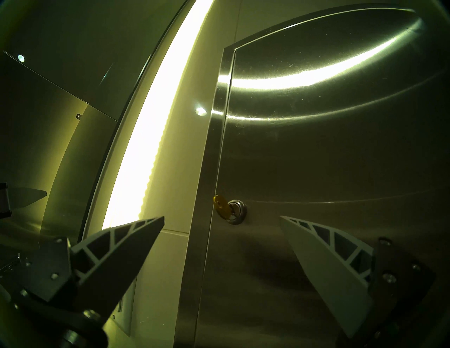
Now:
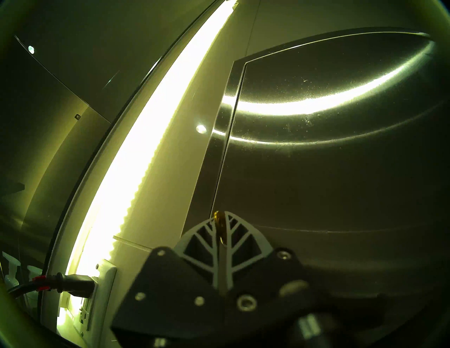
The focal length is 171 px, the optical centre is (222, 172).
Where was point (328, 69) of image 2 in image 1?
[312, 50]
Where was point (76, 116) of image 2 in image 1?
[77, 116]
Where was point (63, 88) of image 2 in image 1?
[60, 90]
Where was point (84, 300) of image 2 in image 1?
hidden
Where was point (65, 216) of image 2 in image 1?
[89, 209]
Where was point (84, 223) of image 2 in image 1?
[107, 214]
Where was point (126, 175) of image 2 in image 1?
[138, 167]
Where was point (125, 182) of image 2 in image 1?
[138, 173]
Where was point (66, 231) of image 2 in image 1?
[91, 223]
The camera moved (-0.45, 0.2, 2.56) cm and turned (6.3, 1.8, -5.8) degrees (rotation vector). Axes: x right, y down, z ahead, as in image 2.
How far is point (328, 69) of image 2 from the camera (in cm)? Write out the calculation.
In image 1: (312, 50)
Lens distortion: too large to triangulate
Estimated depth ~ 16.0 cm
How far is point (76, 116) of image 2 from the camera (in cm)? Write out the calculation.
In image 1: (77, 116)
Lens distortion: too large to triangulate
Estimated depth ~ 73.8 cm
